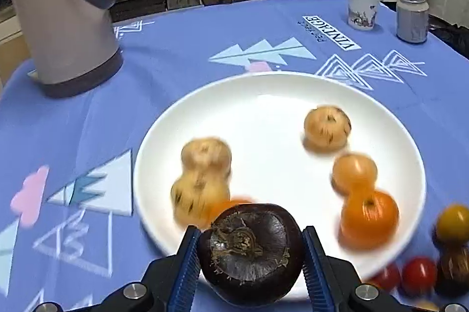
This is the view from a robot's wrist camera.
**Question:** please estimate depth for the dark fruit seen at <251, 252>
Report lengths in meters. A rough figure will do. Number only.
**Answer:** 0.10

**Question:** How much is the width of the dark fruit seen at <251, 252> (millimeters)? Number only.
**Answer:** 38

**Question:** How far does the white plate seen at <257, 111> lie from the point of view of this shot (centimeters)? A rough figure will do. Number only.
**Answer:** 34

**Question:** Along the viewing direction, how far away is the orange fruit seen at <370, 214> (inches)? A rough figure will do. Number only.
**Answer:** 8

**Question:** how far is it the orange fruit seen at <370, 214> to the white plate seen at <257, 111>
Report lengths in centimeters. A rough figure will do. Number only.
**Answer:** 18

